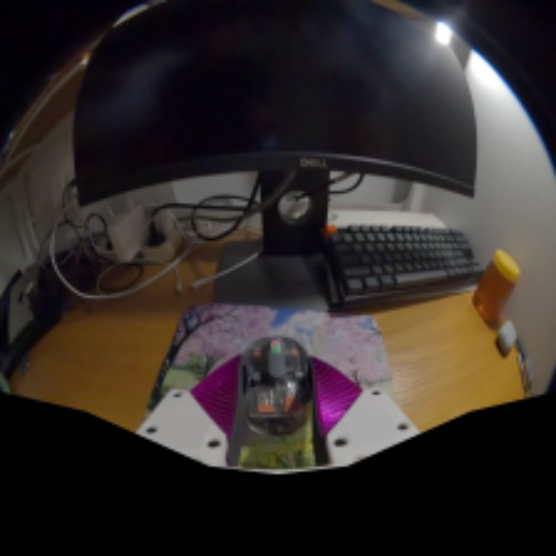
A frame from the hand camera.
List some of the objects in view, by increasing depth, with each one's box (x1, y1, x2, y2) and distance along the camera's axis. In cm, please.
- small white object: [325, 387, 419, 467]; 6.8 cm
- small white object: [137, 390, 228, 467]; 6.8 cm
- cherry blossom mouse pad: [146, 303, 392, 467]; 25.0 cm
- black keyboard: [325, 226, 484, 308]; 28.1 cm
- white power adapter: [107, 206, 149, 263]; 32.0 cm

